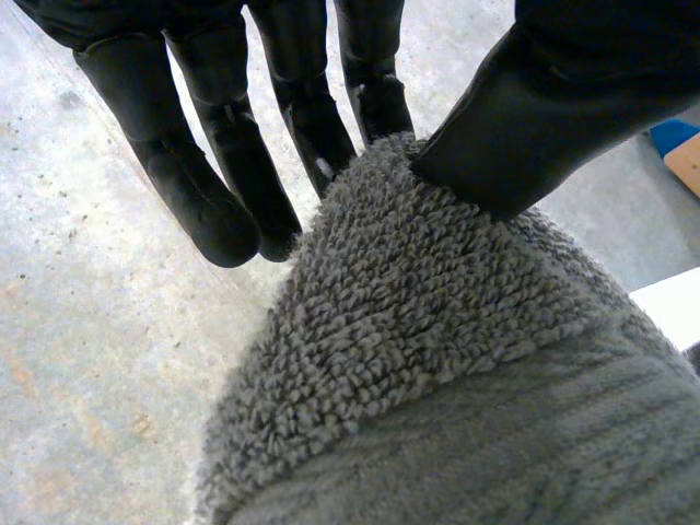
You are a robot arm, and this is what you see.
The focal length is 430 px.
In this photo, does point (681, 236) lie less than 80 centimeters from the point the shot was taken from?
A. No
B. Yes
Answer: A
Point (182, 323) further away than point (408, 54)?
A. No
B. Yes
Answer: A
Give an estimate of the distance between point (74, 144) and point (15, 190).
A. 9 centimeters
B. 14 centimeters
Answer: B
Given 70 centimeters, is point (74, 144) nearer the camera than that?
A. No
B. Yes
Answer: A
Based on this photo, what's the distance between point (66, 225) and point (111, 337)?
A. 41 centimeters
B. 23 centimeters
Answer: B
